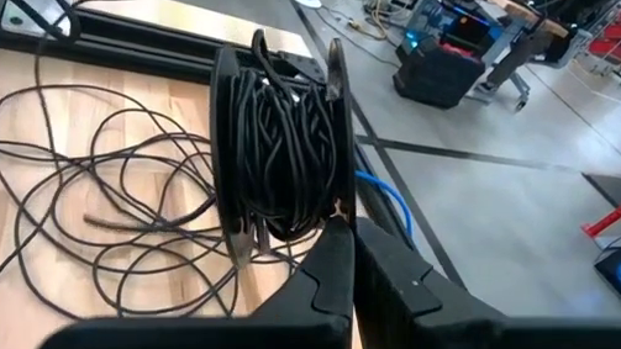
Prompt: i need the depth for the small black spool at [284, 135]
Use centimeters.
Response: 11.4

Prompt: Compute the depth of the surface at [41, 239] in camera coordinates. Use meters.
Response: 0.257

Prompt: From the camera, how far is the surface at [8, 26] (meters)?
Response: 0.344

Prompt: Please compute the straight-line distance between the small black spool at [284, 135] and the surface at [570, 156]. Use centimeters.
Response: 386.5

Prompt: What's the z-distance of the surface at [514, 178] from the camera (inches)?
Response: 100.5

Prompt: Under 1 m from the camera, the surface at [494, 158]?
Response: No.

